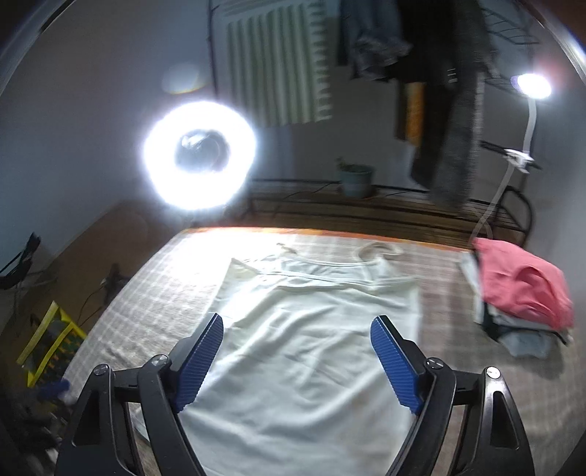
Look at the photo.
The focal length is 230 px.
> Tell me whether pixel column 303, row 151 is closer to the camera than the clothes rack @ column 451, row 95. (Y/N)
N
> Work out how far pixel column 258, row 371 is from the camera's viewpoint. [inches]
10.7 in, roughly.
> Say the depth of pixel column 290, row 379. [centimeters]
It's roughly 25.9 cm from the lens.
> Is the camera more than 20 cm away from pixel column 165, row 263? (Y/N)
Y
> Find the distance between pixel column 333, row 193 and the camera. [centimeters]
Depth: 93.8 cm.
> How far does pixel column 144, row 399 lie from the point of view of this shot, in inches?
1.9 in, roughly.
